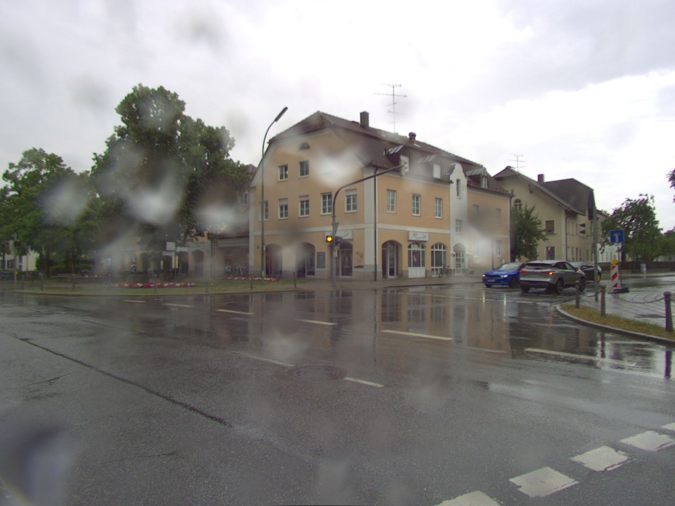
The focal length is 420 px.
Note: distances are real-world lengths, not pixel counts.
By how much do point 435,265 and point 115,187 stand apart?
24.4 meters

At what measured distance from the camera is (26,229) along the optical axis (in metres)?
38.8

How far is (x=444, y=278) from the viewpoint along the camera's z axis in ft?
115

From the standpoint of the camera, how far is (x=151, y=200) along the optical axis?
26948 millimetres

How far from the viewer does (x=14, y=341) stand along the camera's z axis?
7599 millimetres

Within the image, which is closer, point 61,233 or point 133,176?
point 133,176

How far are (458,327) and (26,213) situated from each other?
45135 millimetres

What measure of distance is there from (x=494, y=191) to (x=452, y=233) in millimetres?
9101

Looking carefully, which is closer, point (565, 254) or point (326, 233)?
point (326, 233)

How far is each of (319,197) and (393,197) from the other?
18.6 ft

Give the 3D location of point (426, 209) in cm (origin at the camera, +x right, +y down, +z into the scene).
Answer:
(720, -340, 3419)

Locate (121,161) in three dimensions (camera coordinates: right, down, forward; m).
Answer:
(-13.86, -5.70, 26.59)

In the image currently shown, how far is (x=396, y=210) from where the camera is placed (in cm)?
3166

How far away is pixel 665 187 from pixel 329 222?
65.1ft

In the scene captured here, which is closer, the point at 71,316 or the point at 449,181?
the point at 71,316

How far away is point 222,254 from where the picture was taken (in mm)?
40768

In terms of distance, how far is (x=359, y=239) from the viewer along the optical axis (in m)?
30.3

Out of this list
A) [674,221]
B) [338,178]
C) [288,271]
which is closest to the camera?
[674,221]

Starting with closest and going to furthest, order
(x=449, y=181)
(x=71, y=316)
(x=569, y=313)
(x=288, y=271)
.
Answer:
(x=71, y=316) → (x=569, y=313) → (x=288, y=271) → (x=449, y=181)

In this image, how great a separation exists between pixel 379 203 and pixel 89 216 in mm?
28225

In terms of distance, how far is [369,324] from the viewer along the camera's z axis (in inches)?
1166

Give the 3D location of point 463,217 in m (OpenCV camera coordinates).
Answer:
(11.26, -3.10, 37.88)

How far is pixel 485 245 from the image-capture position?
40319 mm
